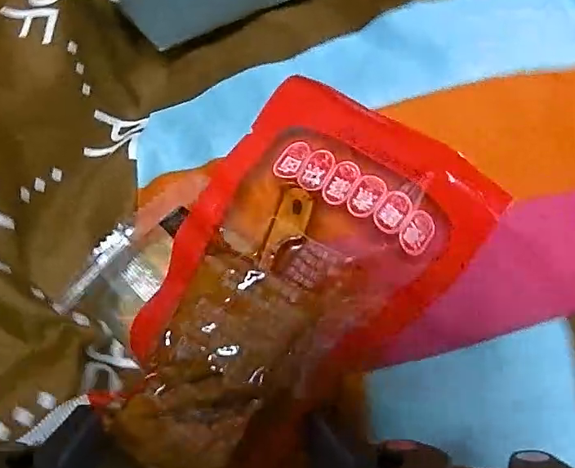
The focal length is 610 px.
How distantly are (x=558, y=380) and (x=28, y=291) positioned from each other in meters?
0.164

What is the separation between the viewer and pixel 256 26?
0.235m

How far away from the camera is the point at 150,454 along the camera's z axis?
126 millimetres

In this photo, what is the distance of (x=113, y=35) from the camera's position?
0.798 feet

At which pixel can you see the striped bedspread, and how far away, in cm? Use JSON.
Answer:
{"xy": [485, 51], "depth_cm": 18.9}

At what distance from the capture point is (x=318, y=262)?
0.141 m

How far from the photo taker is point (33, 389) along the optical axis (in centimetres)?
16.8

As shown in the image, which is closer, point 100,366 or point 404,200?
point 404,200

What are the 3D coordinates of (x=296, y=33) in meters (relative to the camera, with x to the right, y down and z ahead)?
(0.005, -0.077, 0.225)

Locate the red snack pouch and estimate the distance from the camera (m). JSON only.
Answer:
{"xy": [281, 280], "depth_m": 0.138}

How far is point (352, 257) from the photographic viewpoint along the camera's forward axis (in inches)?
5.65

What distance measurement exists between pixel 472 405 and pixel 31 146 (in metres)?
0.174

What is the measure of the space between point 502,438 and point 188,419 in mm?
82

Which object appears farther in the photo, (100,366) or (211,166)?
(211,166)

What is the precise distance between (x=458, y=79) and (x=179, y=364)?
0.126 meters

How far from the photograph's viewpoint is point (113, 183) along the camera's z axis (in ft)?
0.709

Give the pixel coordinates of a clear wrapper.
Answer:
[118, 272]

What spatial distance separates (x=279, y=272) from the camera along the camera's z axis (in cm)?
13.8

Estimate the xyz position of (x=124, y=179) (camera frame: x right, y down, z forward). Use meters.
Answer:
(-0.060, -0.021, 0.218)
